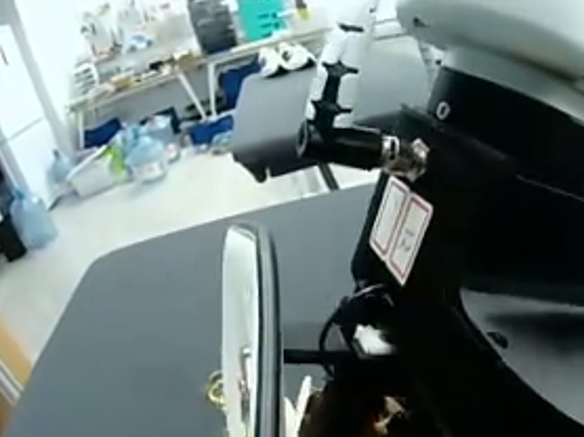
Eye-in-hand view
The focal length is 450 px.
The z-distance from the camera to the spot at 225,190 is 3.030 meters.
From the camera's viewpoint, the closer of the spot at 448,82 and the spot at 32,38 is the spot at 448,82.
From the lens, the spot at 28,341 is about 2.005 meters away.
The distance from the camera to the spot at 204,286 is 0.583 meters.
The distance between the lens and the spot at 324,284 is 0.523 meters.
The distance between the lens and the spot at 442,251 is 0.117 meters.
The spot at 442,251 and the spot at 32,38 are 4.867 meters apart.
